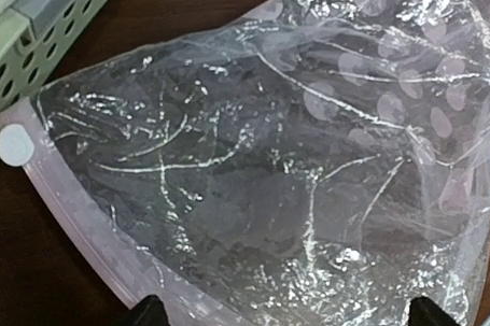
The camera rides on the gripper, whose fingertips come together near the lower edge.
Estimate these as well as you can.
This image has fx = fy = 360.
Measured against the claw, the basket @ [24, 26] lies left.
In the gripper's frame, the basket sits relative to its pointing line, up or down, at 8.0 cm up.
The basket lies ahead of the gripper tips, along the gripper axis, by 2.6 cm.
